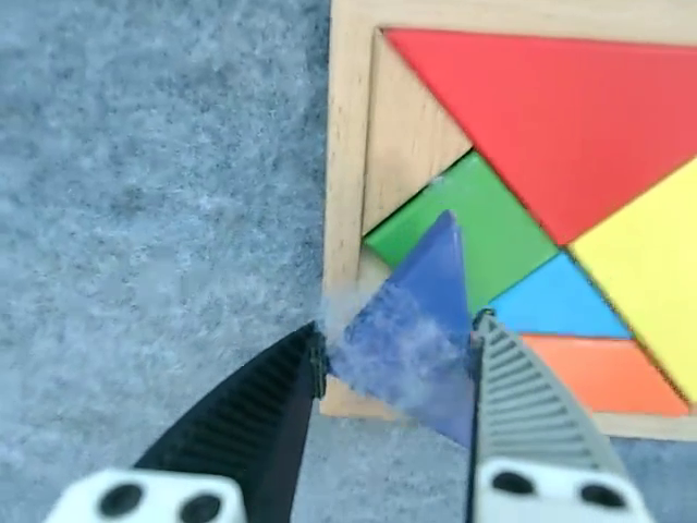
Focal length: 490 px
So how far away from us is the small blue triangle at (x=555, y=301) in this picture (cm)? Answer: 13.1 cm
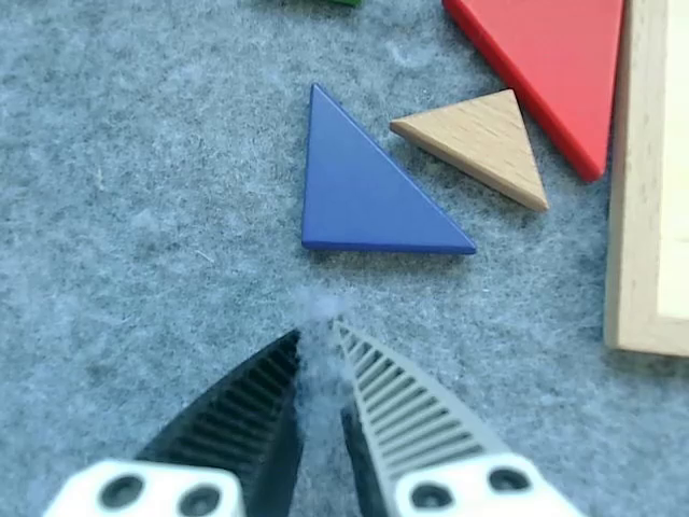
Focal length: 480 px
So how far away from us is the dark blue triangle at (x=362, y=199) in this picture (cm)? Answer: 12.5 cm
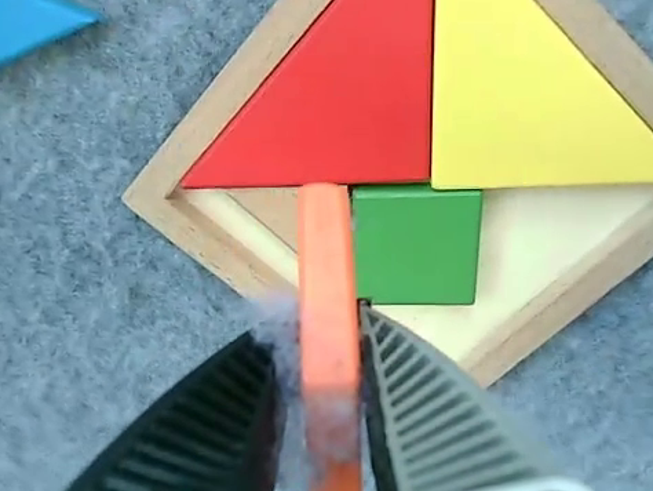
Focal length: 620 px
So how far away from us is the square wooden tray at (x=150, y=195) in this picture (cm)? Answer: 17.2 cm
